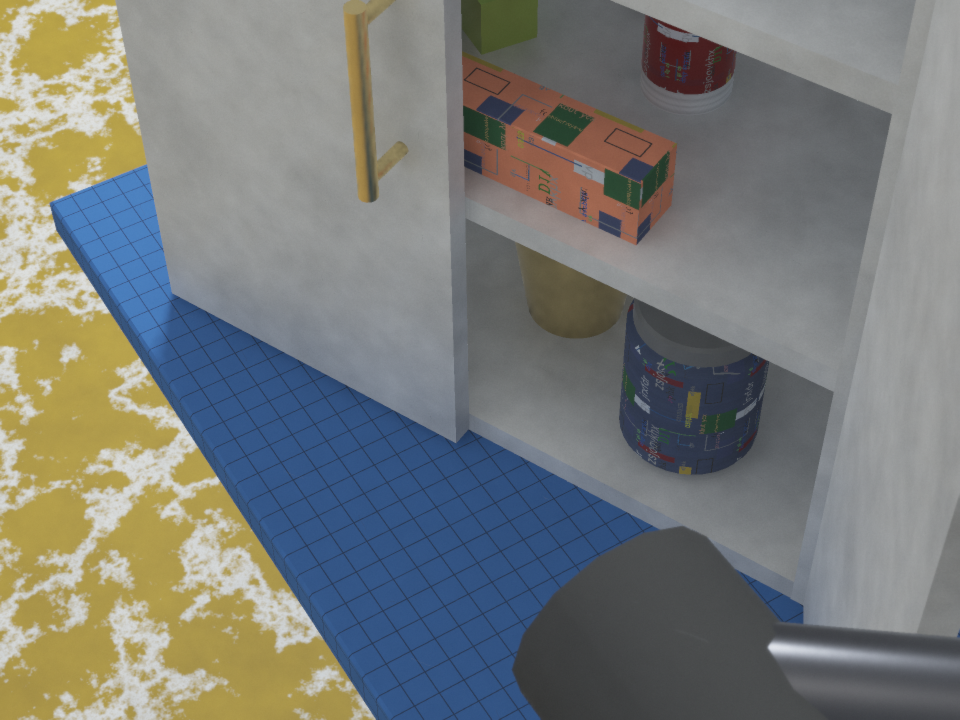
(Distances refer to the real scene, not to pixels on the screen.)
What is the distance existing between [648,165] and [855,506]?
0.203 metres

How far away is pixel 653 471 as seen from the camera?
3.544 feet

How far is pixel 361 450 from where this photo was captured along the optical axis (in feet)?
3.649

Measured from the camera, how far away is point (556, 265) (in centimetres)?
108.9

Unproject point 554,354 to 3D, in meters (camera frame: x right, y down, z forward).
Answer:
(0.046, -0.003, 1.141)

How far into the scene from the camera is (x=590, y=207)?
952 mm

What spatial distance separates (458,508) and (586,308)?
0.146 meters

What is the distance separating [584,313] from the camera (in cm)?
112.6

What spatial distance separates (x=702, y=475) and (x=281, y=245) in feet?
0.916

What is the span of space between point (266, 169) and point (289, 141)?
37 millimetres

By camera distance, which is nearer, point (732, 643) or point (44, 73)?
point (732, 643)

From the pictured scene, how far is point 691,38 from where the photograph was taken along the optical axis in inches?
38.46

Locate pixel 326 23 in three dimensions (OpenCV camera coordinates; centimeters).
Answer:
(-7.7, -16.8, 92.5)

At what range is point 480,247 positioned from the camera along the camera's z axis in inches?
47.33

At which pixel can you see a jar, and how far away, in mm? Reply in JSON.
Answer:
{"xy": [687, 394], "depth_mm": 1018}

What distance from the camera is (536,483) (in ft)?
3.592

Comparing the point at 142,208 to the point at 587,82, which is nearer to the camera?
the point at 587,82

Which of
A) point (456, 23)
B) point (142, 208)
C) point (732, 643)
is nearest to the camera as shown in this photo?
point (732, 643)
